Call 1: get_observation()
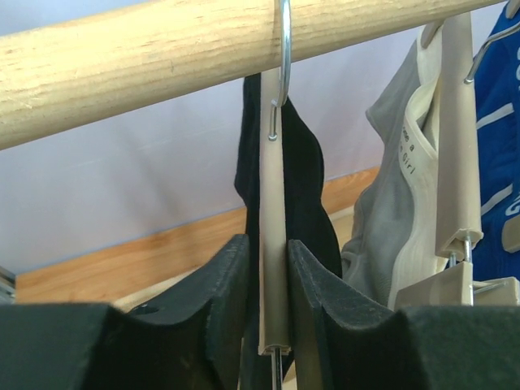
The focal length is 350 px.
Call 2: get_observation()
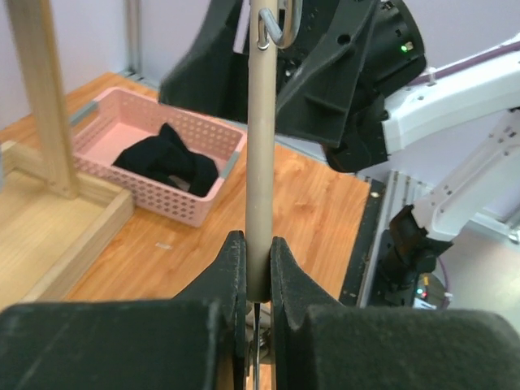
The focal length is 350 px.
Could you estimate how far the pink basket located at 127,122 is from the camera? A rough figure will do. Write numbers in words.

thirty inches

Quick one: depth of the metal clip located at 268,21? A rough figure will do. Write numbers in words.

five inches

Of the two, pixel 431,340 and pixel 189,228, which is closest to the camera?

pixel 431,340

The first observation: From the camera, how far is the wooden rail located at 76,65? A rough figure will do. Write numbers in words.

four inches

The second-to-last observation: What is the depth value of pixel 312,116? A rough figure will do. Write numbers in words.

twenty-three inches

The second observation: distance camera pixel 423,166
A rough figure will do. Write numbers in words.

thirty-two inches

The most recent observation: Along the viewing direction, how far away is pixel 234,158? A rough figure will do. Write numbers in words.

twenty-five inches

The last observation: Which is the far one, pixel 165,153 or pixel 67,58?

pixel 67,58

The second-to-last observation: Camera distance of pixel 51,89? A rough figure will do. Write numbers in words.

four inches

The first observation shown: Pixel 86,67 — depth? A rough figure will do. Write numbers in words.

four inches

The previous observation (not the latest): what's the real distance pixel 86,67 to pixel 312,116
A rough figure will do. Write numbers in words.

twenty inches

